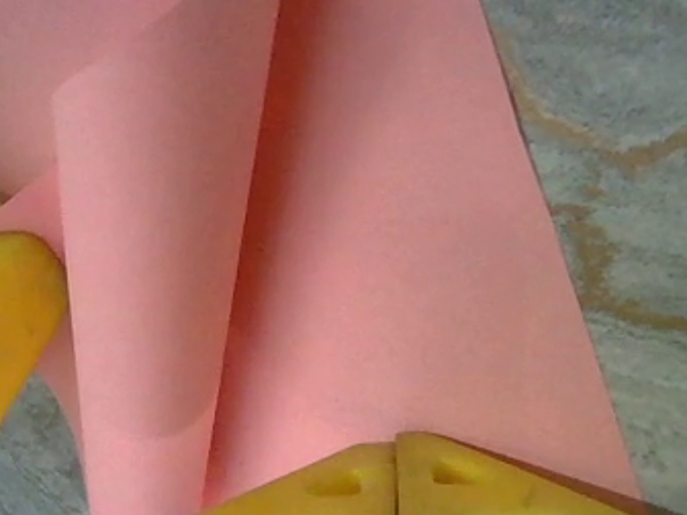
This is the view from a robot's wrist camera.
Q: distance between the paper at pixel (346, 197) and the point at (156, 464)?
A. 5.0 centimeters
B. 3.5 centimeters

A

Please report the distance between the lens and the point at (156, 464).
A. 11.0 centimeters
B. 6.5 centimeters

A

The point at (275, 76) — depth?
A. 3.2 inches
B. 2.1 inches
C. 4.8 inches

A

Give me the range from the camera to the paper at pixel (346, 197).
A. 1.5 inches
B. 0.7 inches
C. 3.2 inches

C

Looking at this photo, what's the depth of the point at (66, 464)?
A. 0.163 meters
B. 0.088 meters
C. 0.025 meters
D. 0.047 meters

A

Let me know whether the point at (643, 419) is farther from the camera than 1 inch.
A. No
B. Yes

B

